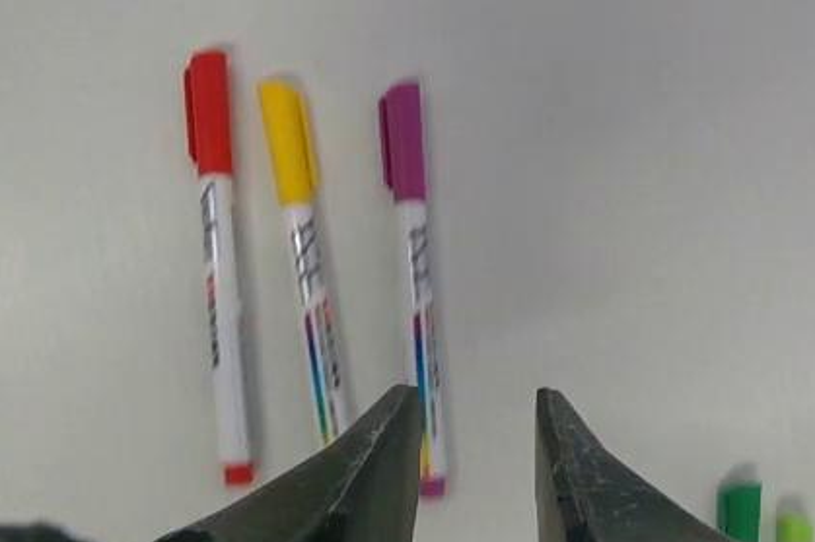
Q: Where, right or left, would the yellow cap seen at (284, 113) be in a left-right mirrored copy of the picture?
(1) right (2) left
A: 1
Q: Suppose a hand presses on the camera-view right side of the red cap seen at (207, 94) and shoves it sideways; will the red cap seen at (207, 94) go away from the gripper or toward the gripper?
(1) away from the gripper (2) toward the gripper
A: 1
